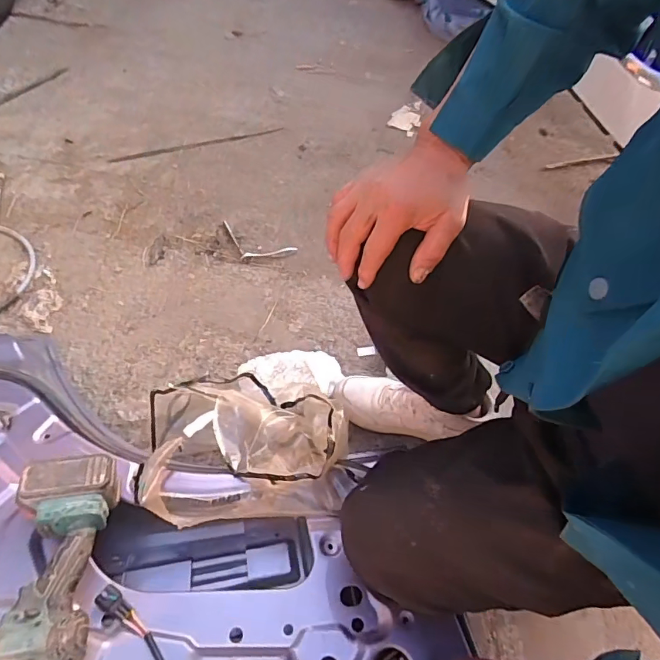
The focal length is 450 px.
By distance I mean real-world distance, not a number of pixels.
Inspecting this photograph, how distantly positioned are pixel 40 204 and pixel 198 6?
1.07 meters

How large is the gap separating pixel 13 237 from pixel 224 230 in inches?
20.84

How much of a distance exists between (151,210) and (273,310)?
1.589 ft

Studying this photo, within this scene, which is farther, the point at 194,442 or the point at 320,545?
the point at 194,442

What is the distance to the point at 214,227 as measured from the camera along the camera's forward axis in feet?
3.96

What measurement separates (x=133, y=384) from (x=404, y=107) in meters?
1.18

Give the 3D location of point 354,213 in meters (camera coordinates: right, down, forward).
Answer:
(0.025, -0.119, 0.462)

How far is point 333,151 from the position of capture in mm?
1365

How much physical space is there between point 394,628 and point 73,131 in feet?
5.11

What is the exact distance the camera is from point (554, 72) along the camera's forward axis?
41.1 centimetres

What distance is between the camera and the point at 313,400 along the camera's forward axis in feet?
2.42

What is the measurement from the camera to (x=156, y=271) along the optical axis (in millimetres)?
1113

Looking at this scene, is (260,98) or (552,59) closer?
(552,59)

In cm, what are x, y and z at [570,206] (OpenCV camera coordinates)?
(69.9, -35.8, 131.5)

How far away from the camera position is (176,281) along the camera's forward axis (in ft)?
3.59

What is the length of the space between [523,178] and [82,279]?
122.3 centimetres

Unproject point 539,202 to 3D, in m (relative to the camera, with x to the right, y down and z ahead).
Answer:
(0.615, -0.374, 1.330)

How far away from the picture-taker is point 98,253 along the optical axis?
44.52 inches

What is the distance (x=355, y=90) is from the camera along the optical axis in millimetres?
1533

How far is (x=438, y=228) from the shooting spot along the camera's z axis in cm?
44.6

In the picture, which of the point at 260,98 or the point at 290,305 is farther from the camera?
the point at 260,98

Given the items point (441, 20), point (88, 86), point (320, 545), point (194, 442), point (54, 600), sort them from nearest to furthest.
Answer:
point (54, 600), point (320, 545), point (194, 442), point (88, 86), point (441, 20)

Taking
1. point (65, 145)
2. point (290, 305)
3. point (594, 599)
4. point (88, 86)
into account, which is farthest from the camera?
point (88, 86)
